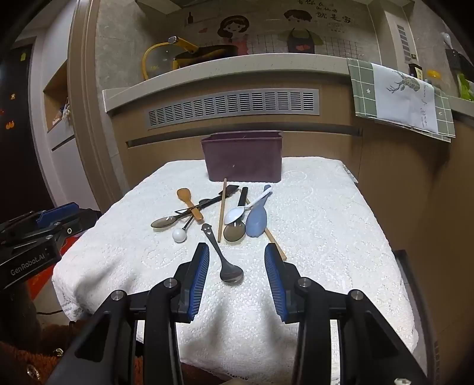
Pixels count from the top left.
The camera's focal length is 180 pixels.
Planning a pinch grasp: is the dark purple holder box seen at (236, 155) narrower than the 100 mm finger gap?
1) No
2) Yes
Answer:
1
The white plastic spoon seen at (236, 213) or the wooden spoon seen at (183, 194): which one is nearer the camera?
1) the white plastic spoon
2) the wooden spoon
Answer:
1
